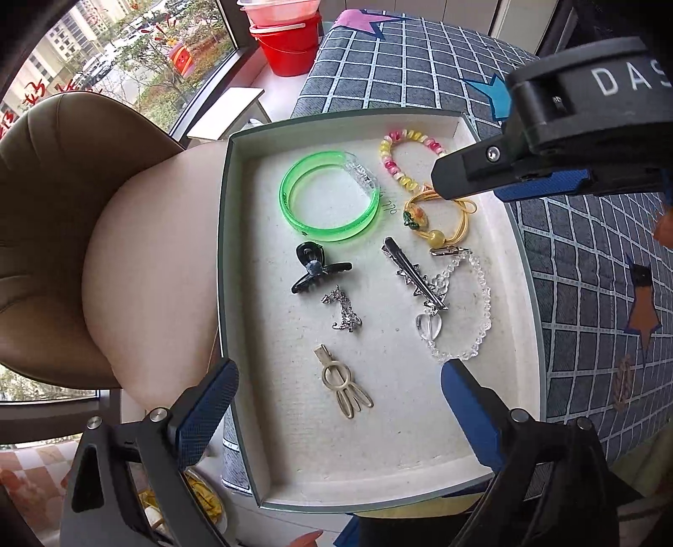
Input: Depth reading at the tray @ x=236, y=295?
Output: 0.174 m
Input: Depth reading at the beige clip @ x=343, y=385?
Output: 0.167 m
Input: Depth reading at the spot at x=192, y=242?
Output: 0.336 m
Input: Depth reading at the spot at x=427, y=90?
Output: 0.225 m
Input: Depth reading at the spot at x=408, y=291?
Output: 0.179 m
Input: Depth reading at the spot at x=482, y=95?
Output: 0.224 m
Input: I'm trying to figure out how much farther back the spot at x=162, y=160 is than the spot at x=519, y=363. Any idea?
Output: 0.224 m
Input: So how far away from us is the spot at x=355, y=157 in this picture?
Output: 0.186 m
